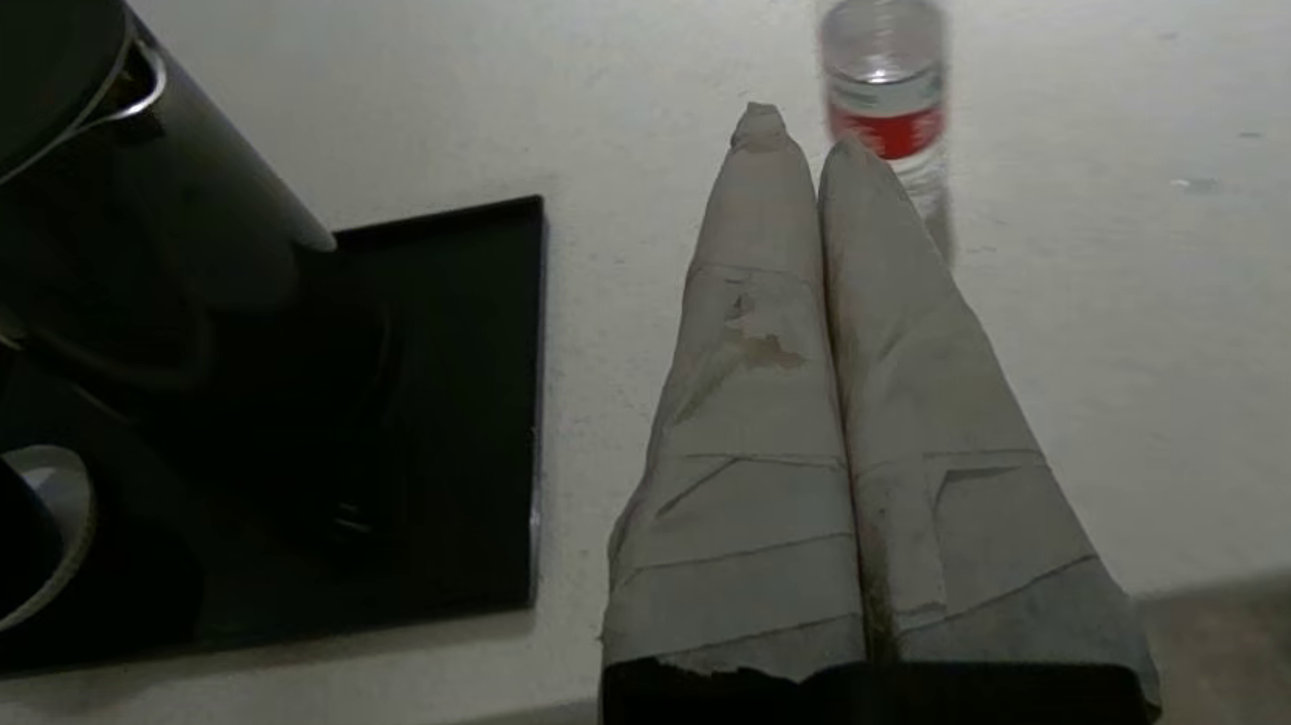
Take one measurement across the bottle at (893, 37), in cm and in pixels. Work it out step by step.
Real size ≈ 5.6 cm
Edges: (819, 37), (944, 37)
Apparent size = 944 − 819 = 125 px
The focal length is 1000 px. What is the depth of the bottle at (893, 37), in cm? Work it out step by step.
Depth = focal length × real size / apparent size = 1000 × 5.6 / 125 = 44.8 cm
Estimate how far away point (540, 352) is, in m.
0.525
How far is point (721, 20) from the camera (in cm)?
65.7
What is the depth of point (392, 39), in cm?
70.5
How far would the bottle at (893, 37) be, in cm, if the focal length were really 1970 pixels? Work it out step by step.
Depth = focal length × real size / apparent size = 1970 × 5.6 / 125 = 88.3 cm
